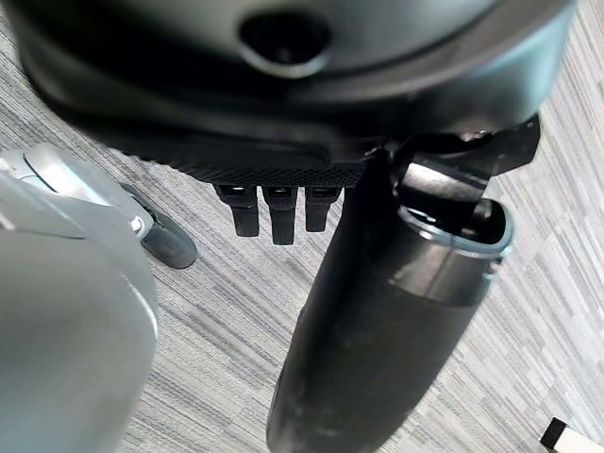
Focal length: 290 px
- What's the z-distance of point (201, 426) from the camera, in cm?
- 60.5 centimeters from the camera.
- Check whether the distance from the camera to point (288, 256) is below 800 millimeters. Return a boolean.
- True
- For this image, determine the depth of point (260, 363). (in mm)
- Maybe 639 millimeters.
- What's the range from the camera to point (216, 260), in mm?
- Maybe 590 millimeters.
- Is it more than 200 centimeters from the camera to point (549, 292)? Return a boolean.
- False
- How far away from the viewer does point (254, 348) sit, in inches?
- Roughly 24.8 inches from the viewpoint.
